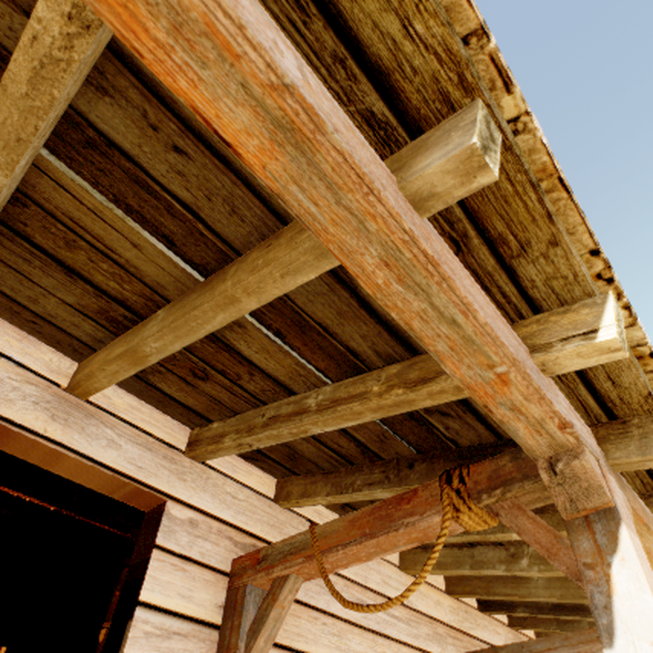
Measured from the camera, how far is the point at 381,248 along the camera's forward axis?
1109 millimetres

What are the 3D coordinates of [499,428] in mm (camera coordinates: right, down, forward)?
(784, 466, 2121)

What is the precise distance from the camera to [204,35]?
88 cm

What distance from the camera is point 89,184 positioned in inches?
64.5

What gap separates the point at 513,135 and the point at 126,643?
2381 mm

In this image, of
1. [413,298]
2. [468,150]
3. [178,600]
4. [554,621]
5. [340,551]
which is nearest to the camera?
[468,150]

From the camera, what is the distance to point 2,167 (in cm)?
143

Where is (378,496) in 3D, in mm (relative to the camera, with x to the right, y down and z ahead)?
(292, 943, 2593)

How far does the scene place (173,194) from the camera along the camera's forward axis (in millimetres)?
1582

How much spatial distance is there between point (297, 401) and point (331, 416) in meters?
0.29

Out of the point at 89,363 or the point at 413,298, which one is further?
the point at 89,363

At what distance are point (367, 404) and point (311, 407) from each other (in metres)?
0.35

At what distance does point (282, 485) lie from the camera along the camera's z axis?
124 inches

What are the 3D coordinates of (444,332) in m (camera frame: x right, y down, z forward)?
(0.31, 0.02, 1.25)

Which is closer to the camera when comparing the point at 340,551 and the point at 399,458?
the point at 340,551

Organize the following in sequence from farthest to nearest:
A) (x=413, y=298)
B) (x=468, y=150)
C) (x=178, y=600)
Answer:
(x=178, y=600) → (x=413, y=298) → (x=468, y=150)

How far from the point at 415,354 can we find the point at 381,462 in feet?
3.31

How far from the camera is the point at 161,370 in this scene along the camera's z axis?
245 cm

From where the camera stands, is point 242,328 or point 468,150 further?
point 242,328

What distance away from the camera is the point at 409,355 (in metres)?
1.89

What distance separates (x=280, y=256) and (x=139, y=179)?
1.67 feet

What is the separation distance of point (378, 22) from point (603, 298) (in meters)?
0.96

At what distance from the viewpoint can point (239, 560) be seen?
258 centimetres
